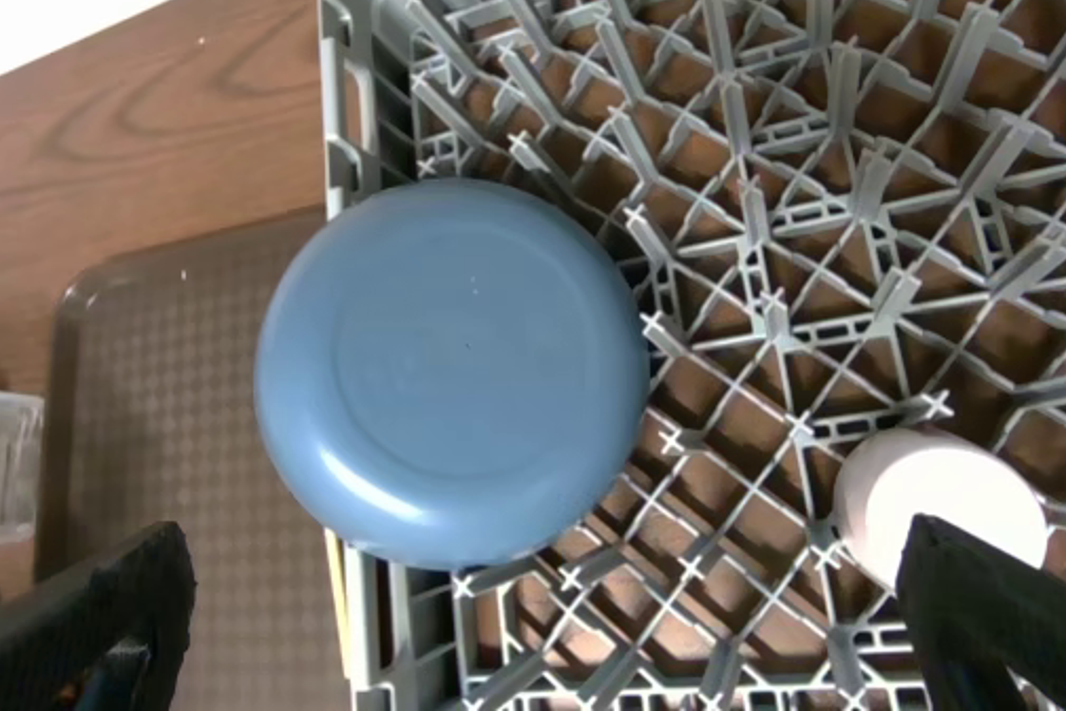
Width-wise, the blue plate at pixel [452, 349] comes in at 18 cm.
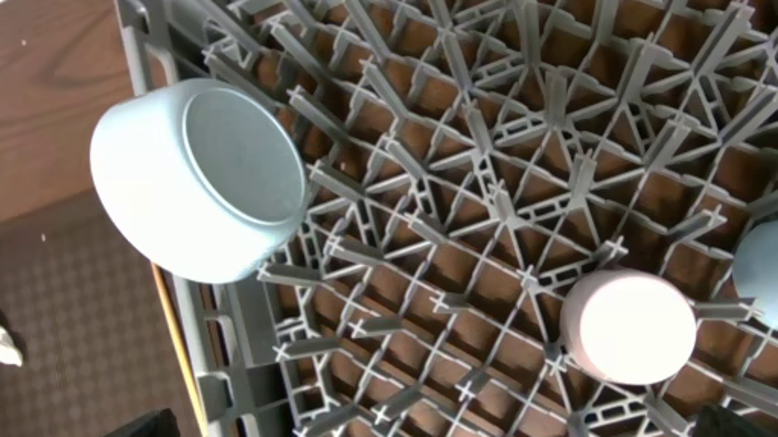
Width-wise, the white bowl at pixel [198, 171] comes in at 11 cm.
